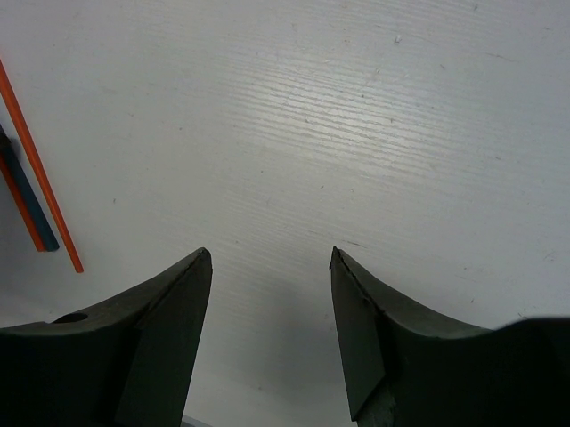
How far apart are the fingertips and the orange utensil located at (40, 169)? Report lengths in m.

roughly 0.215 m

